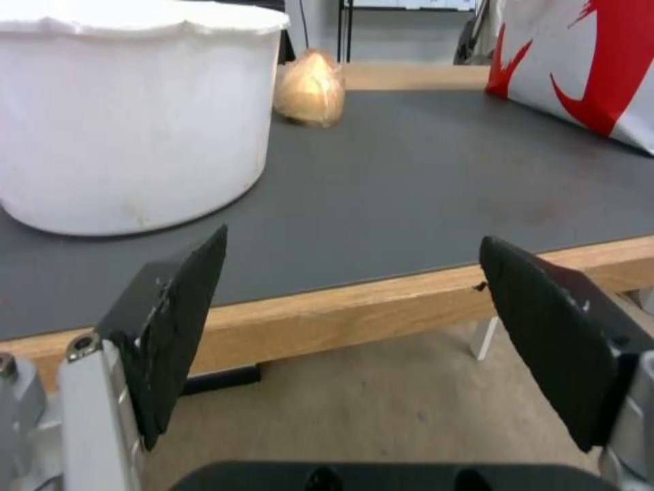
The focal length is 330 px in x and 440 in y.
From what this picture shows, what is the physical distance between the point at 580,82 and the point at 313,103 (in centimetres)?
33.2

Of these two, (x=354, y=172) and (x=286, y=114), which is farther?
(x=286, y=114)

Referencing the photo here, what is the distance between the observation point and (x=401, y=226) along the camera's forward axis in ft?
0.771

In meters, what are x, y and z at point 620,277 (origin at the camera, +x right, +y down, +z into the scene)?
(0.199, 0.016, 0.223)

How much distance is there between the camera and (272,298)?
6.92 inches

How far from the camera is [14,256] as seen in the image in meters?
0.189

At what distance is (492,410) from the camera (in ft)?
3.653

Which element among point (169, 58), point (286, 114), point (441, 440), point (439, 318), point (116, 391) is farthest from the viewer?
point (441, 440)

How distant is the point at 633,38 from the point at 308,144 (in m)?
0.357

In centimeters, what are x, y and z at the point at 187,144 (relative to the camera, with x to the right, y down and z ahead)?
(-8.0, -4.4, 19.0)

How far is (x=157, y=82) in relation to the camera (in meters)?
0.171

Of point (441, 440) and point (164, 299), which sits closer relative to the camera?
point (164, 299)

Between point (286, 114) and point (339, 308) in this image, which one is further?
point (286, 114)

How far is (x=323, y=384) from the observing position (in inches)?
45.23

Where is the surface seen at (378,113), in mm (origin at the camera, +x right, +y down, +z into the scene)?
(69, -133, 444)

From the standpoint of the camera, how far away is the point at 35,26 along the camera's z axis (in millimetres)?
151

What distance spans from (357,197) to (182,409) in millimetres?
1003

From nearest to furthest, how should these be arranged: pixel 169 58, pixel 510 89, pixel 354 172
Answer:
pixel 169 58 < pixel 354 172 < pixel 510 89

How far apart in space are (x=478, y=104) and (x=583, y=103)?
0.135m

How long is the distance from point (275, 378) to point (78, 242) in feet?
3.324

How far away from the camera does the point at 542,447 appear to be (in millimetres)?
1023

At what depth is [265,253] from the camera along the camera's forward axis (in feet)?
0.668

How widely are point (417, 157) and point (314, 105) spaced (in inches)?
5.18
